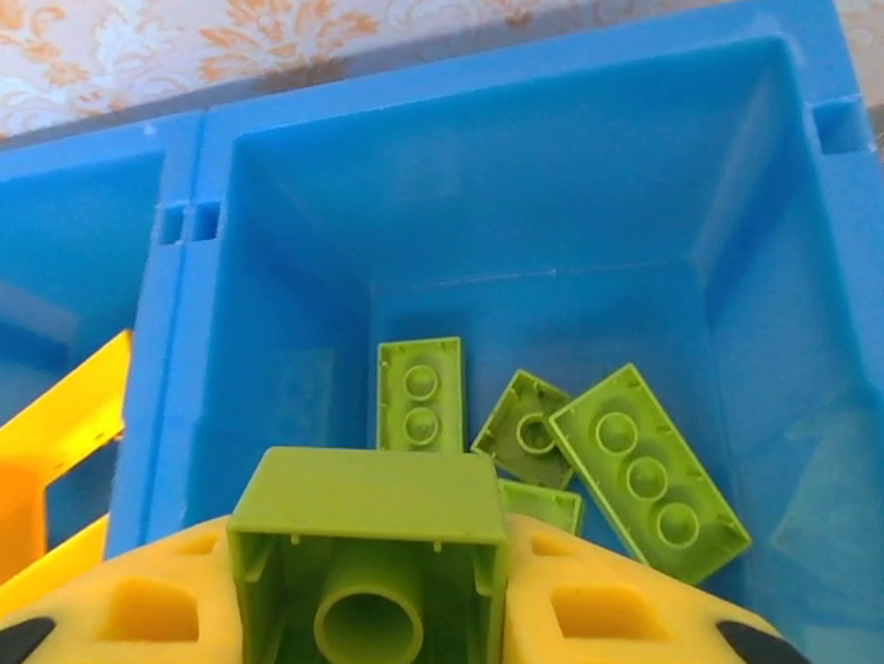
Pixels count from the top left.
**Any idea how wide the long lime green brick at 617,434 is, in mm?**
about 31 mm

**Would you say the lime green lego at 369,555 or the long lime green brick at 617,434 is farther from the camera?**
the long lime green brick

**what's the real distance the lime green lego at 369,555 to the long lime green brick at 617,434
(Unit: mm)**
about 132 mm

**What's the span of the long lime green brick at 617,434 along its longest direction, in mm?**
about 63 mm

